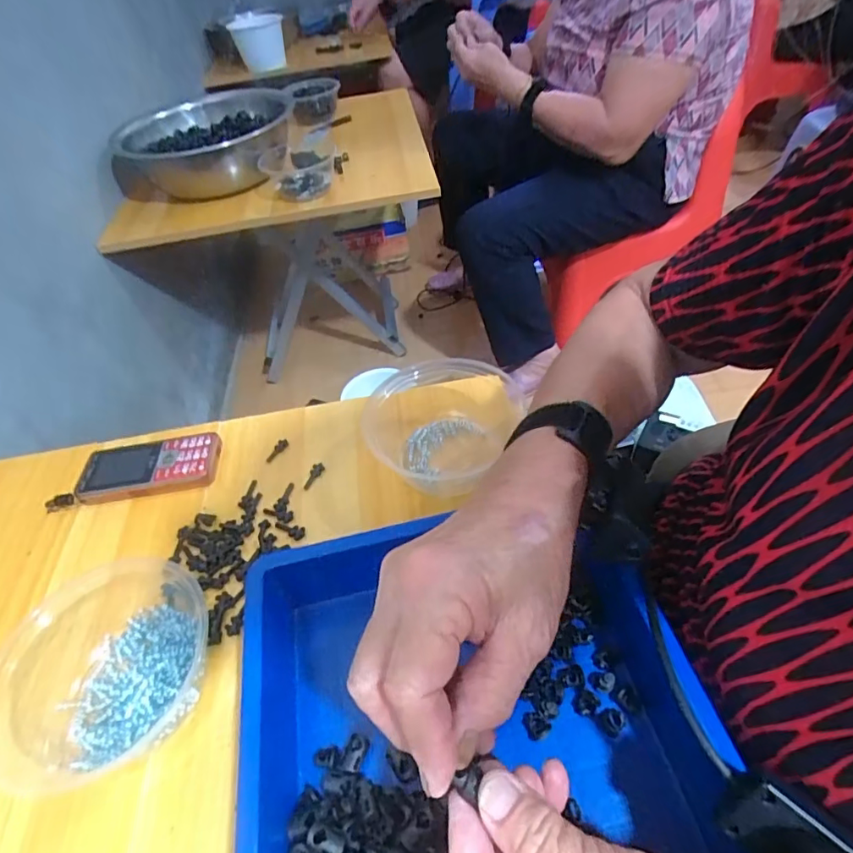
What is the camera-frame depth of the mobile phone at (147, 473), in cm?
49.0
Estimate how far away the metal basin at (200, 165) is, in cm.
99.7
